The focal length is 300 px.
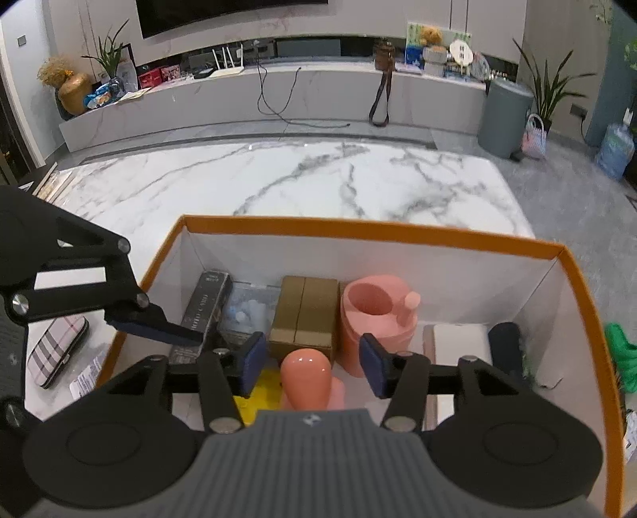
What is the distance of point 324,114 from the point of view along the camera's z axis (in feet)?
4.982

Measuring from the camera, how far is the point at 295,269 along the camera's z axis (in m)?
0.227

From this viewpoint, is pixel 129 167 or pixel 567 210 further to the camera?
pixel 567 210

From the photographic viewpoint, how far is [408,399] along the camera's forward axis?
6.8 centimetres

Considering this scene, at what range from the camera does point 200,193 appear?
423 millimetres

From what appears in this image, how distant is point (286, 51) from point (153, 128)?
3.319 ft

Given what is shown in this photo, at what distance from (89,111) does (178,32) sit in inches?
36.29

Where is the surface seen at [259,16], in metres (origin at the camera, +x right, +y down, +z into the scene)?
(-0.322, -1.484, 1.266)

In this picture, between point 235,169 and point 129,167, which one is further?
point 129,167

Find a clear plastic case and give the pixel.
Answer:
(250, 307)

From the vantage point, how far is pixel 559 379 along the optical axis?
0.153m

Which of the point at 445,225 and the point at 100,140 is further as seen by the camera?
the point at 100,140

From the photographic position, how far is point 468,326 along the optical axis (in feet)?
0.742

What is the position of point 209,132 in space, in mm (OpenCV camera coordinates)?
(-617, -798, 1558)

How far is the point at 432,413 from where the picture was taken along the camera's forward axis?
19.2cm

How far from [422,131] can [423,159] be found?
1218mm

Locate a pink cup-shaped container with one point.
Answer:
(374, 314)

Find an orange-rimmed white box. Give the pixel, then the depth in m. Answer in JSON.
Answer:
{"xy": [358, 232], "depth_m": 0.194}

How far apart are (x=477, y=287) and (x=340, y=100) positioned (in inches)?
60.76

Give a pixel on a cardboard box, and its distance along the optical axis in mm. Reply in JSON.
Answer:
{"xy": [304, 311], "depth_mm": 211}

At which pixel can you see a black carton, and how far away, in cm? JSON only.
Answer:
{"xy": [204, 309], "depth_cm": 21.4}

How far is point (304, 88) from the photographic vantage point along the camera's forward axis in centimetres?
141.2

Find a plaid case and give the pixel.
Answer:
(55, 351)
